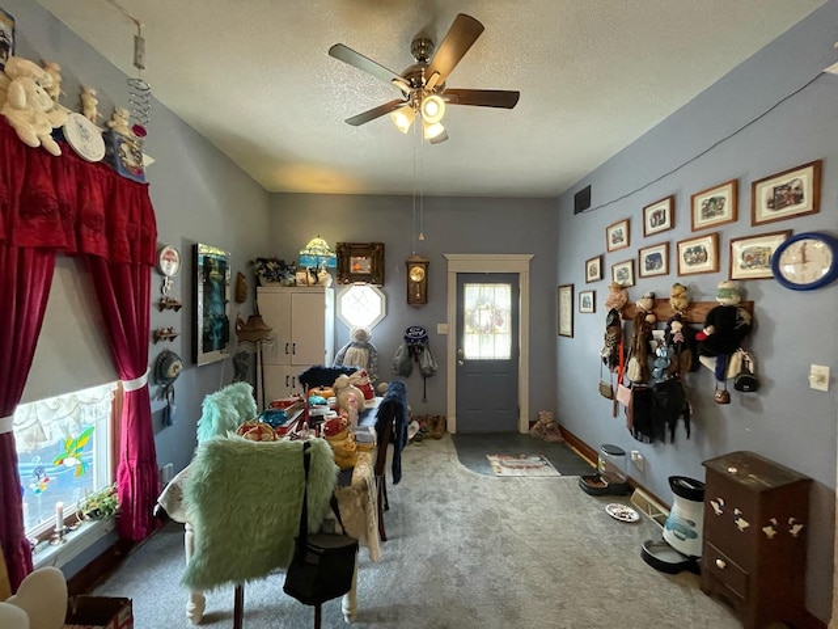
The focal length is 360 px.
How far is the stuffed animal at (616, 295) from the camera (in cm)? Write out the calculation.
Endpoints: (617, 282), (617, 310)
Actual span ≈ 23.3 cm
Span in pixels = 310 - 282 = 28 px
Distance from the camera = focal length * actual span / span in pixels = 360 * 23.3 / 28 = 299.6 cm
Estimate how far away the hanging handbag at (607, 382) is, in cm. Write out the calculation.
Endpoints: (604, 363), (606, 399)
Actual span ≈ 32.4 cm
Span in pixels = sqrt((606 - 604)^2 + (399 - 363)^2) = 36 px
Distance from the camera = focal length * actual span / span in pixels = 360 * 32.4 / 36 = 324.0 cm
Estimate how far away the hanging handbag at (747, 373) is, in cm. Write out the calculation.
Endpoints: (744, 349), (744, 393)
Actual span ≈ 22.6 cm
Span in pixels = 393 - 349 = 44 px
Distance from the camera = focal length * actual span / span in pixels = 360 * 22.6 / 44 = 184.9 cm
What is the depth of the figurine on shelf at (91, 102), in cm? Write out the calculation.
Endpoints: (87, 86), (93, 123)
Actual span ≈ 18.4 cm
Span in pixels = sqrt((93 - 87)^2 + (123 - 86)^2) = 37 px
Distance from the camera = focal length * actual span / span in pixels = 360 * 18.4 / 37 = 179.0 cm
